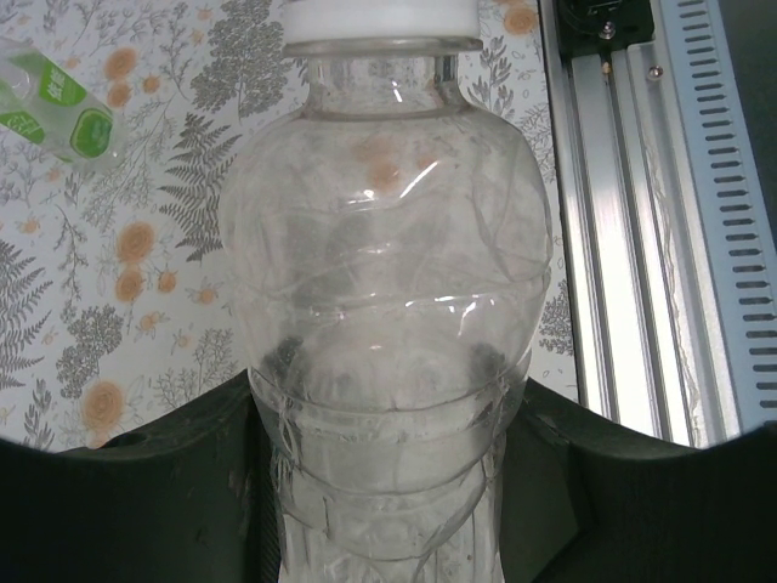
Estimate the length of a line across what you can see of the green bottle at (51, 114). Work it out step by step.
True span ≈ 6.5 cm
Endpoints: (35, 143), (72, 78)
Apparent span = √((72 − 35)² + (143 − 78)²) = 75 px
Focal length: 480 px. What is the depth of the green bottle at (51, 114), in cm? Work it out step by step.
Distance from the camera = focal length × true span / apparent span = 480 × 6.5 / 75 = 41.6 cm
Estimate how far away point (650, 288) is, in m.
0.326
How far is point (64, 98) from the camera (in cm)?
39.9
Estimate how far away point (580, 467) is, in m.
0.060
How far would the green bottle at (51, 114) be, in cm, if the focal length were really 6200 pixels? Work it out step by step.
Distance from the camera = focal length × true span / apparent span = 6200 × 6.5 / 75 = 537.3 cm
